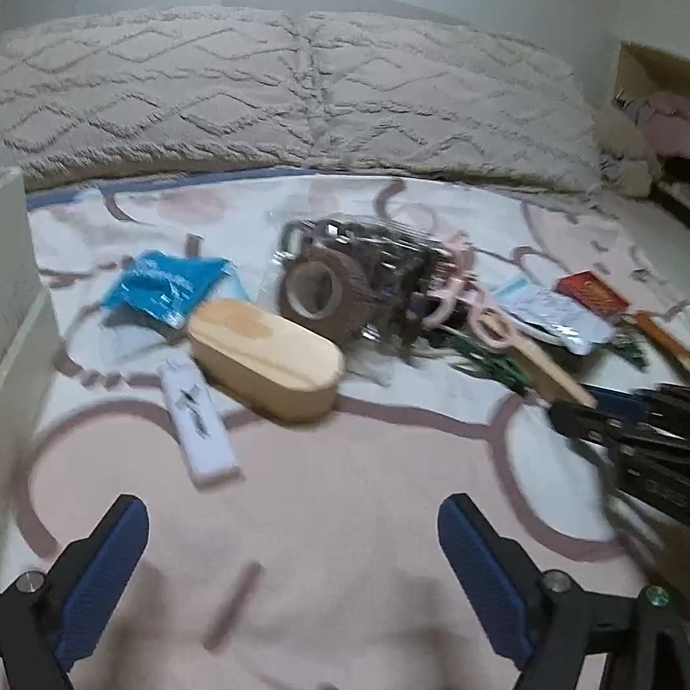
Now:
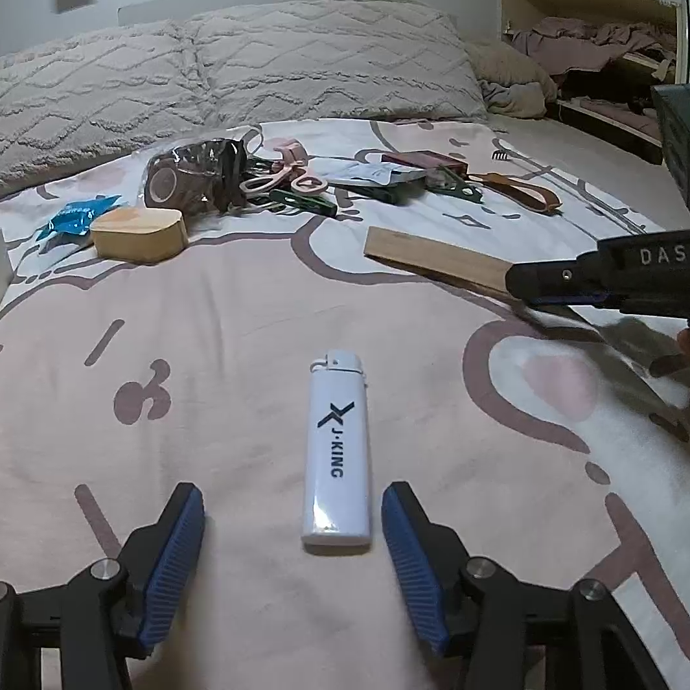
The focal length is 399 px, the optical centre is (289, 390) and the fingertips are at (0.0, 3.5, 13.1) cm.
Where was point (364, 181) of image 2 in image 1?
[549, 335]
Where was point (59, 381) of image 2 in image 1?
[162, 656]
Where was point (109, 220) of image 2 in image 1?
[220, 323]
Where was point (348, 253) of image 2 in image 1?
[553, 489]
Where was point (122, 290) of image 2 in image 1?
[250, 486]
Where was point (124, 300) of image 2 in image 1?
[260, 517]
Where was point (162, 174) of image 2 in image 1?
[311, 270]
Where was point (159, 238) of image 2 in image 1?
[305, 397]
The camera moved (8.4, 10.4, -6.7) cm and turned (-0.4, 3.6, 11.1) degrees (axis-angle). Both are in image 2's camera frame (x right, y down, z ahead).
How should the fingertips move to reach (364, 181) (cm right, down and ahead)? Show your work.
In image 1: (549, 335)
Lens distortion: too large to triangulate
Depth by eye ≈ 28.8 cm
Right of the camera ≈ 6.1 cm
Down from the camera ≈ -17.0 cm
From the fingertips = (right, down, depth) − fingertips = (6.1, -17.0, 28.8) − (0.0, 3.5, 13.1) = (6.1, -20.5, 15.7) cm
Would the fingertips close on that exact spot? no
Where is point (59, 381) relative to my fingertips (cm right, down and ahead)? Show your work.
In image 1: (162, 656)
Lens distortion: too large to triangulate
Depth by eye ≈ 16.9 cm
Right of the camera ≈ -11.1 cm
Down from the camera ≈ -0.4 cm
From the fingertips = (right, down, depth) − fingertips = (-11.1, -0.4, 16.9) − (0.0, 3.5, 13.1) = (-11.1, -3.9, 3.8) cm
Would the fingertips close on that exact spot? no
